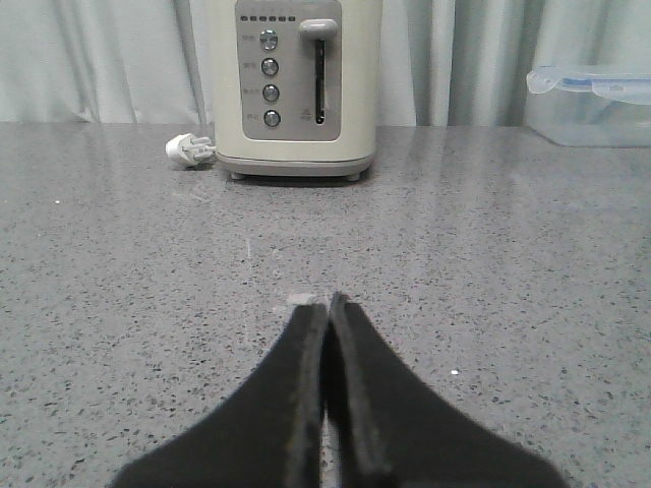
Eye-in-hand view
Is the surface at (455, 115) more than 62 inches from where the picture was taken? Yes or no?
No.

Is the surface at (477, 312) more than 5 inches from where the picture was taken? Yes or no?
Yes.

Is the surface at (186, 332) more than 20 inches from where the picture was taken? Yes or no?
No.

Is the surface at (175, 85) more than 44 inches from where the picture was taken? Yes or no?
No.

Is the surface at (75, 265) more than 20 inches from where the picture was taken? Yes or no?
No.

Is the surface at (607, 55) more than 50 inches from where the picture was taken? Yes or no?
No.

